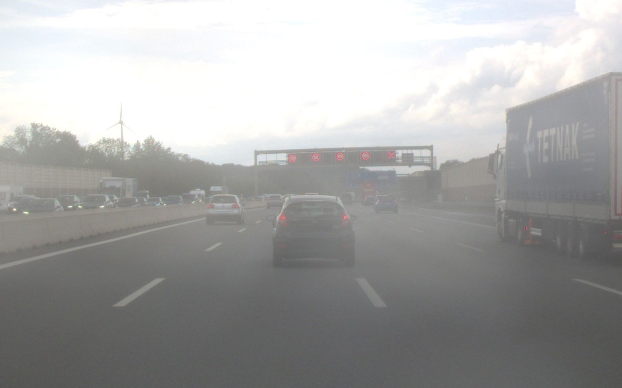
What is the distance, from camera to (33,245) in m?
35.4

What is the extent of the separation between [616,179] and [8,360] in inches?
736

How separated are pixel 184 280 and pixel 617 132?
33.7 ft

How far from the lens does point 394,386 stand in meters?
10.9

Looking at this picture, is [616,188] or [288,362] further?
[616,188]

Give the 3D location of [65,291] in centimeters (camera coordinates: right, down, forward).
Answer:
(-375, 148, 2095)

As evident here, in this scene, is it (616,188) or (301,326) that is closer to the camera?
(301,326)

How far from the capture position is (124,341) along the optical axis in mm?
13919

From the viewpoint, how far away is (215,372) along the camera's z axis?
1152 cm

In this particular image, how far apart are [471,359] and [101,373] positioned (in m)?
3.42

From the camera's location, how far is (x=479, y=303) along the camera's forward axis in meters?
18.9

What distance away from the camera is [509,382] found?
36.5 feet

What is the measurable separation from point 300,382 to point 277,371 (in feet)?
2.91

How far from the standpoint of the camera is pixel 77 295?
19958mm

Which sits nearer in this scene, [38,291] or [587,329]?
[587,329]

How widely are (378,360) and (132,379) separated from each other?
247 cm

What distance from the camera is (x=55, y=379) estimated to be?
11206mm

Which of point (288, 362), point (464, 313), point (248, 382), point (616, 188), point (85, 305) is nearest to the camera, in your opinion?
point (248, 382)

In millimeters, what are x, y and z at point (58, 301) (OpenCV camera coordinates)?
(-3514, 1482, 19078)

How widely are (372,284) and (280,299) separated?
10.6 feet

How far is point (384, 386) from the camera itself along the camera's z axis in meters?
10.8

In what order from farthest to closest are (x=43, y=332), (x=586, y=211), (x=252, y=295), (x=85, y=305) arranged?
1. (x=586, y=211)
2. (x=252, y=295)
3. (x=85, y=305)
4. (x=43, y=332)

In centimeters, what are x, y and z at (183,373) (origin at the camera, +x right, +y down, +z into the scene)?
(-107, 150, 1148)
